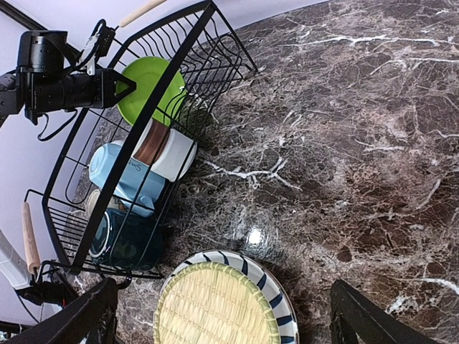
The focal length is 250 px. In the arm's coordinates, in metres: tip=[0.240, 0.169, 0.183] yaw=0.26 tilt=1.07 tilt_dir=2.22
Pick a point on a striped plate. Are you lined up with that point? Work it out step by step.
Striped plate: at (259, 275)
Where the gripper would land if it went straight down: (321, 289)
Error right in the picture ≈ -0.059 m
Error up in the picture ≈ 0.022 m
Picture right, in the arm's axes = (cos(yaw), sin(yaw)) = (cos(0.26), sin(0.26)) = (0.966, 0.257)
Picture up, in the arm's axes = (-sin(yaw), cos(yaw)) = (-0.257, 0.966)
Move = error right * picture right + error up * picture up = -0.059 * (0.966, 0.257) + 0.022 * (-0.257, 0.966) = (-0.063, 0.006) m
Target = tip + move = (0.240, 0.169) + (-0.063, 0.006) = (0.177, 0.175) m
Length of the move = sqrt((-0.063)^2 + 0.006^2) = 0.063 m
Lined up (within 0.02 m)? 0.063 >= 0.02, so no
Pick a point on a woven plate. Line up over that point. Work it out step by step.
Woven plate: at (211, 304)
Where the gripper would land if it went straight down: (321, 289)
Error right in the picture ≈ -0.117 m
Error up in the picture ≈ -0.009 m
Picture right, in the arm's axes = (cos(yaw), sin(yaw)) = (cos(0.26), sin(0.26)) = (0.966, 0.257)
Picture up, in the arm's axes = (-sin(yaw), cos(yaw)) = (-0.257, 0.966)
Move = error right * picture right + error up * picture up = -0.117 * (0.966, 0.257) + (-0.009) * (-0.257, 0.966) = (-0.111, -0.039) m
Target = tip + move = (0.240, 0.169) + (-0.111, -0.039) = (0.129, 0.130) m
Length of the move = sqrt((-0.111)^2 + (-0.039)^2) = 0.118 m
Already lined up (within 0.02 m)? 0.118 >= 0.02, so no
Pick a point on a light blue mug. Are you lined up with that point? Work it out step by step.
Light blue mug: at (104, 158)
Where the gripper would land if it went straight down: (321, 289)
Error right in the picture ≈ -0.238 m
Error up in the picture ≈ 0.176 m
Picture right, in the arm's axes = (cos(yaw), sin(yaw)) = (cos(0.26), sin(0.26)) = (0.966, 0.257)
Picture up, in the arm's axes = (-sin(yaw), cos(yaw)) = (-0.257, 0.966)
Move = error right * picture right + error up * picture up = -0.238 * (0.966, 0.257) + 0.176 * (-0.257, 0.966) = (-0.275, 0.109) m
Target = tip + move = (0.240, 0.169) + (-0.275, 0.109) = (-0.035, 0.278) m
Length of the move = sqrt((-0.275)^2 + 0.109^2) = 0.296 m
Lined up (within 0.02 m)? 0.296 >= 0.02, so no
